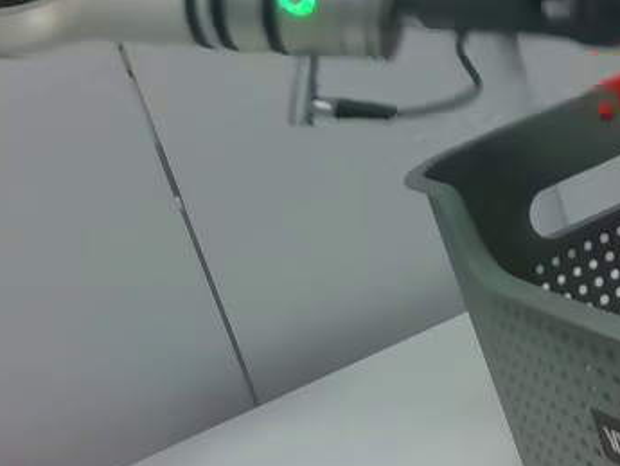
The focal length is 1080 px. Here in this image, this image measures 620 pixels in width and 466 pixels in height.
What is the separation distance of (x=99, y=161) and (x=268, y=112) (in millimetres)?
140

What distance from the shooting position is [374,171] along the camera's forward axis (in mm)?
902

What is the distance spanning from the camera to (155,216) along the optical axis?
87.6cm

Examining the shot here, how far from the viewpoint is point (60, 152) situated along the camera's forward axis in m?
0.85

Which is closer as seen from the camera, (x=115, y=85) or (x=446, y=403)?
(x=446, y=403)

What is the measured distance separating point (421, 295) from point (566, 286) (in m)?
0.37

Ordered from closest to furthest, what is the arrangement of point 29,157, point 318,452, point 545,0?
point 545,0 < point 318,452 < point 29,157

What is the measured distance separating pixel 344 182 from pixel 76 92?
0.23m

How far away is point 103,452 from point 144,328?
4.43 inches

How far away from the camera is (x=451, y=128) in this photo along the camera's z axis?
90.5 cm

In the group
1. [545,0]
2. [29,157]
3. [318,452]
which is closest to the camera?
[545,0]

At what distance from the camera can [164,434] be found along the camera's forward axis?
0.91m

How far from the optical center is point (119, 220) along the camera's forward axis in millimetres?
871

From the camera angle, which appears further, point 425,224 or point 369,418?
point 425,224

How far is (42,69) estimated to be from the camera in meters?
0.84

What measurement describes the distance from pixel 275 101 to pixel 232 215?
0.10 metres

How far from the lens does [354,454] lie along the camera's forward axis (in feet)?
2.29

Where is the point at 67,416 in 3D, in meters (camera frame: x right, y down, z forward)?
(-0.201, 0.152, 0.895)

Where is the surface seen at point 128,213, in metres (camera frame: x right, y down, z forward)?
(-0.146, -0.016, 0.871)

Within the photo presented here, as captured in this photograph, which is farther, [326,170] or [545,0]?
[326,170]

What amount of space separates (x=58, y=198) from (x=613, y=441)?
1.838ft

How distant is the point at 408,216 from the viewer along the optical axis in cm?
91.5

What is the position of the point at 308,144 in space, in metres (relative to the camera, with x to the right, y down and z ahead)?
(-0.001, -0.072, 0.888)
